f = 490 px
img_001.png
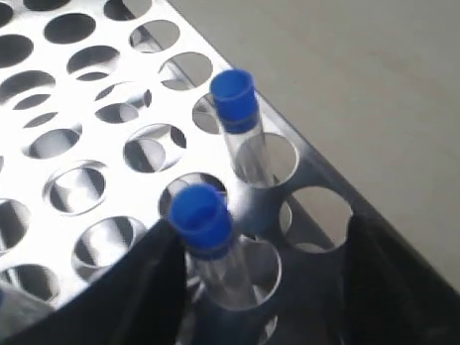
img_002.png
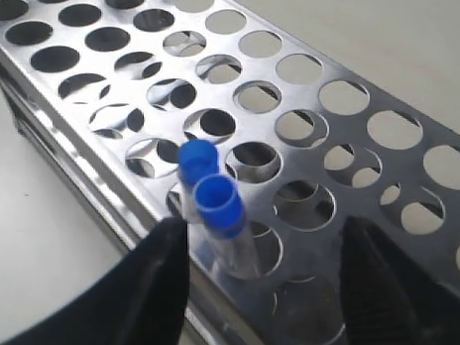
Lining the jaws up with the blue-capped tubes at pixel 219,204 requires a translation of 1.2 centimetres to the left and 0.6 centimetres up.
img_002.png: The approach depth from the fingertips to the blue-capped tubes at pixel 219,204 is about 1.1 centimetres.
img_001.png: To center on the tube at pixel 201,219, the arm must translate left.
